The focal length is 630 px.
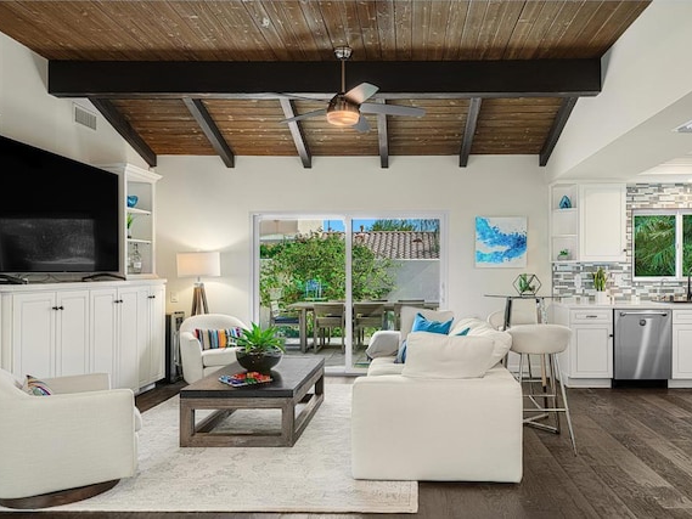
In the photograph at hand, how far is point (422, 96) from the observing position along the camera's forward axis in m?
5.56

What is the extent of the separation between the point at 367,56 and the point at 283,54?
708 millimetres

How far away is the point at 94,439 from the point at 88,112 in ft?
12.4

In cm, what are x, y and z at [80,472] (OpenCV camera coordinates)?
(-144, 116, 343)

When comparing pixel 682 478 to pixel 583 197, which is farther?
pixel 583 197

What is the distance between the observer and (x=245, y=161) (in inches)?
299

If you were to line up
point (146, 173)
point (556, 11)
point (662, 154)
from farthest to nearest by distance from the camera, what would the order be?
point (146, 173), point (662, 154), point (556, 11)

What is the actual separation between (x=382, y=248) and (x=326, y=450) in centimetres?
360

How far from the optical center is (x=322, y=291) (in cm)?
764

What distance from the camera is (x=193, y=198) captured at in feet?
25.0

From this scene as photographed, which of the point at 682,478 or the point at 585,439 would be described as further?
the point at 585,439

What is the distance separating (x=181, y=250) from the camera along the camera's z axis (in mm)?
7635

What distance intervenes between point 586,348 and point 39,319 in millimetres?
5248

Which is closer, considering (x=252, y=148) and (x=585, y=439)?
(x=585, y=439)

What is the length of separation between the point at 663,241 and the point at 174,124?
5713 mm

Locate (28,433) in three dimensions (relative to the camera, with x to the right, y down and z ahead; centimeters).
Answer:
(-166, 91, 331)

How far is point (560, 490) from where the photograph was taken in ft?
11.9

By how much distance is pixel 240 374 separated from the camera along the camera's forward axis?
4.79 m

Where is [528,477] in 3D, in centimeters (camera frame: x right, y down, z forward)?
(111, 132, 385)

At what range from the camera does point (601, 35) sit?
16.0ft

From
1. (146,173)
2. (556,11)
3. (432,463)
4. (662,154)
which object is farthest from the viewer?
(146,173)

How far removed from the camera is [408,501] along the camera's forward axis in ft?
11.1

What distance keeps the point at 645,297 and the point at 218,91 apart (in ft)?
17.4
